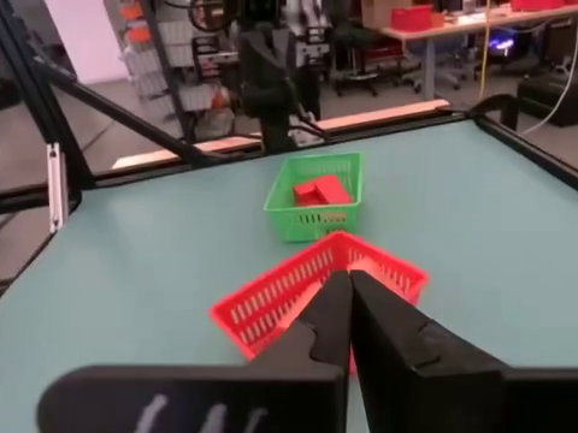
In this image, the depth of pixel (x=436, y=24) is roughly 226.3 cm.
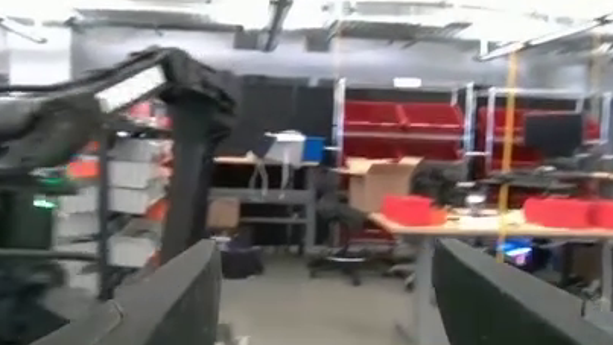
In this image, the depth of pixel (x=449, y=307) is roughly 9.8 cm.
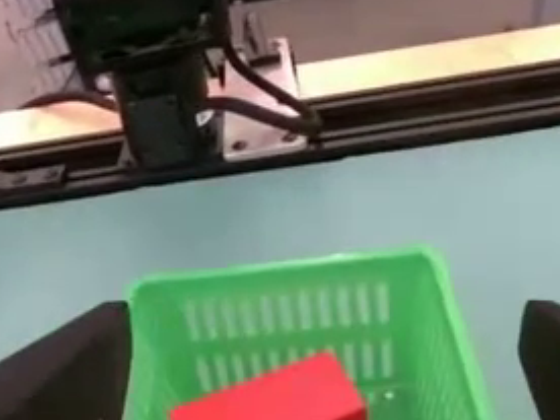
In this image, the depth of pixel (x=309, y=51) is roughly 279.2 cm.
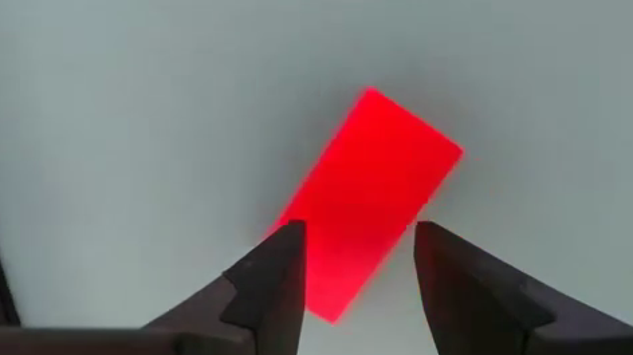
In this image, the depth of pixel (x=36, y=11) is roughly 11.9 cm.
